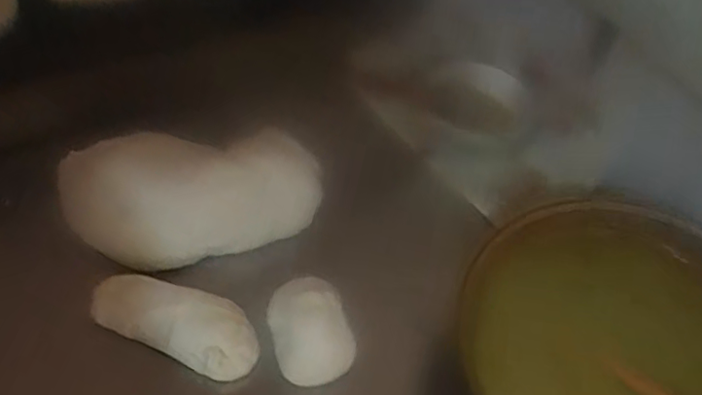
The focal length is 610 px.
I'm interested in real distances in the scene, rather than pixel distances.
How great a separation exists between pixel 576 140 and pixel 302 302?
1.075 ft

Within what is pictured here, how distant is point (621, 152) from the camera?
22.86 inches

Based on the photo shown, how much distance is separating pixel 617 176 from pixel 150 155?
44.3 cm

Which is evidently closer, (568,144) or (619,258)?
(619,258)

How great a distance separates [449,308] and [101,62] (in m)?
0.485

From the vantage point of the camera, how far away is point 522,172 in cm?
63.7

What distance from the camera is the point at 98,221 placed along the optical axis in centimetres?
51.3

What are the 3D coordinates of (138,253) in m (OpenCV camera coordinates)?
(-0.178, 0.047, 0.507)

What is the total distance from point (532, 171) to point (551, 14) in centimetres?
30.8

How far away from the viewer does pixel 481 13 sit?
0.887 m

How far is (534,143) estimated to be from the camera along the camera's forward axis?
2.018 feet

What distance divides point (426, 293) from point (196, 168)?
23.3cm

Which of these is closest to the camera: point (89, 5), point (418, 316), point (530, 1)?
point (418, 316)

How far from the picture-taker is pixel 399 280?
1.880 feet

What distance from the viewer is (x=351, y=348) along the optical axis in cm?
45.2

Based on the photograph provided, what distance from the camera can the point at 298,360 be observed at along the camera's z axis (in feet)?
1.459

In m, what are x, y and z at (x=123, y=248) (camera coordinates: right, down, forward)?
(-0.191, 0.043, 0.509)

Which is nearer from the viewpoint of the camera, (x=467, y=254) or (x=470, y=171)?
(x=467, y=254)

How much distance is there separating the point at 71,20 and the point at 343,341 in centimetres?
49.3

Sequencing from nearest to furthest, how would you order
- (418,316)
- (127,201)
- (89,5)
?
1. (127,201)
2. (418,316)
3. (89,5)

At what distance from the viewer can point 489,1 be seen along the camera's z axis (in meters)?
0.839

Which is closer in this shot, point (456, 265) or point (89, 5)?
point (456, 265)

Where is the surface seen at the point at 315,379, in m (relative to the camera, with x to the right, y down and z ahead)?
(-0.026, 0.134, 0.446)
